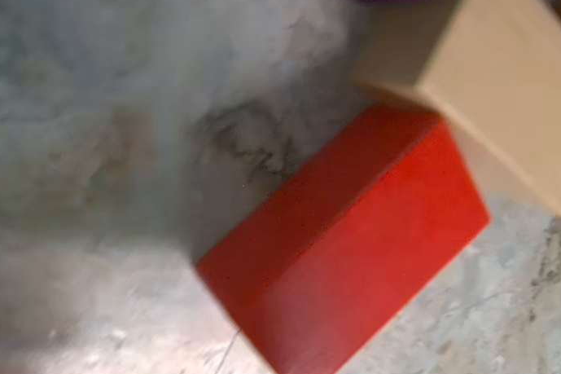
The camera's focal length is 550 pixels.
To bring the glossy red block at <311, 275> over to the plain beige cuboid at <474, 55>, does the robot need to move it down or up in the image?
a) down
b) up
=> b
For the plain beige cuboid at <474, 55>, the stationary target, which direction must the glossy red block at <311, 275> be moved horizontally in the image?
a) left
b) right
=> b
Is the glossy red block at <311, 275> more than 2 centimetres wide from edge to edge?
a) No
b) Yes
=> b
